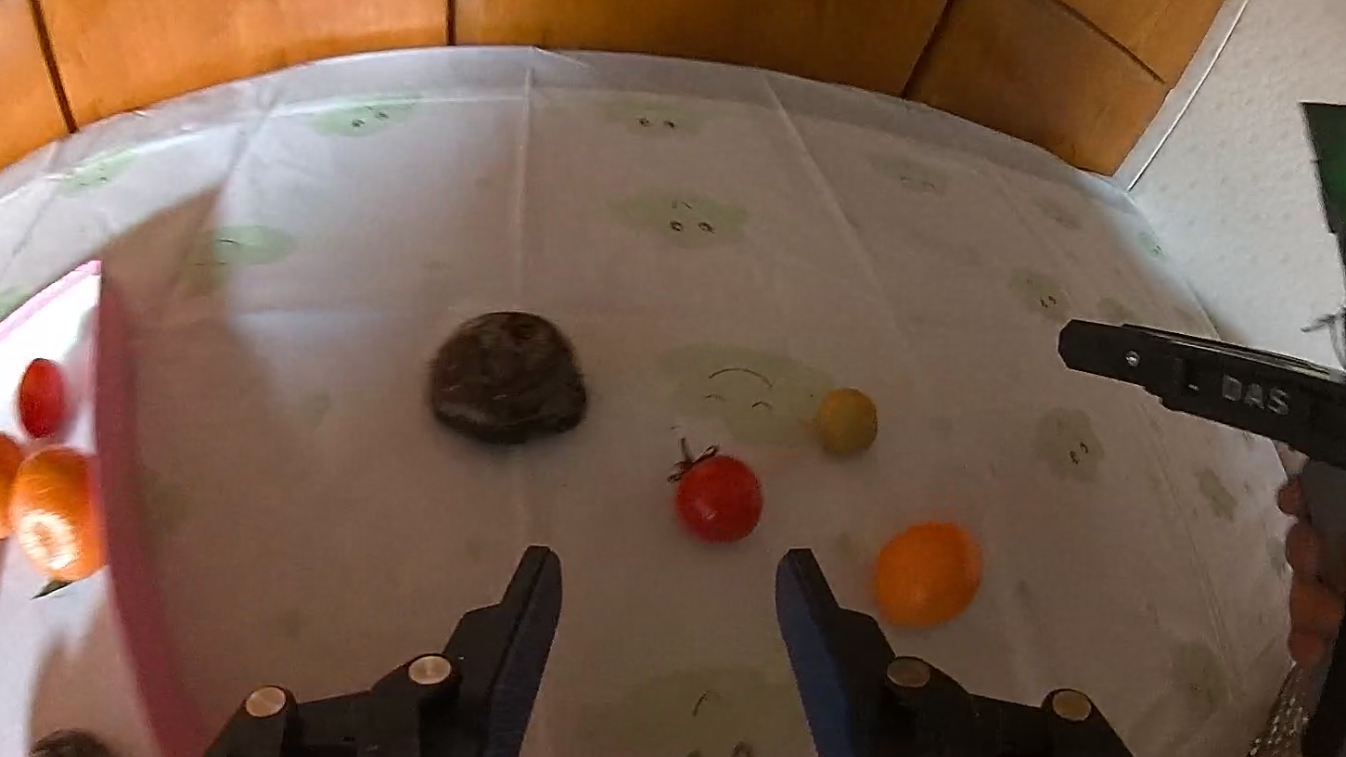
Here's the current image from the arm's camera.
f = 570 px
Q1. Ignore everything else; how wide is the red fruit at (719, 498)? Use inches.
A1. 1.0 in

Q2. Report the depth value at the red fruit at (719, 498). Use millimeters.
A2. 159 mm

